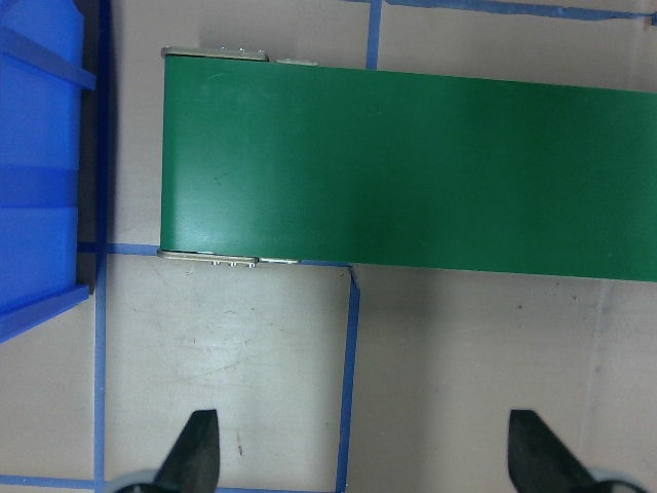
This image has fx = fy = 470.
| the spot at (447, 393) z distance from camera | 469 mm |
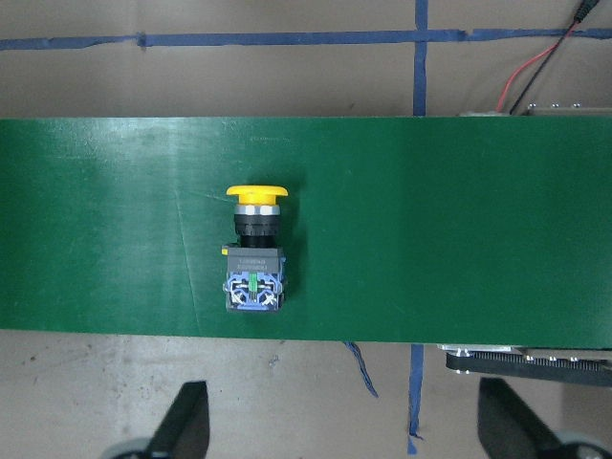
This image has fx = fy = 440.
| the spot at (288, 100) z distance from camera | 369 mm |
